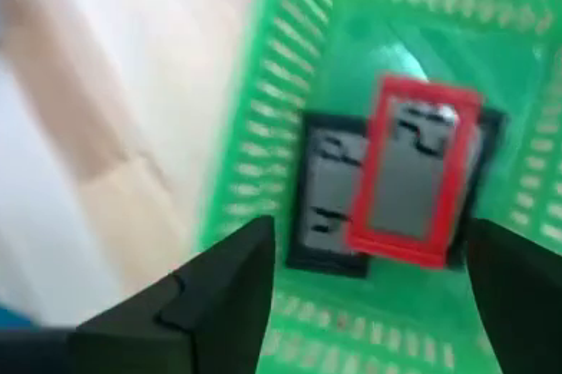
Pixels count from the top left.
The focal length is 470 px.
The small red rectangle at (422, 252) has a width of 4 centimetres.
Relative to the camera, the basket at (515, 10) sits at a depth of 17 centimetres.
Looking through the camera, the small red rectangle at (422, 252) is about 16 centimetres away.
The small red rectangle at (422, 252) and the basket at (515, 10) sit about 9 centimetres from each other.
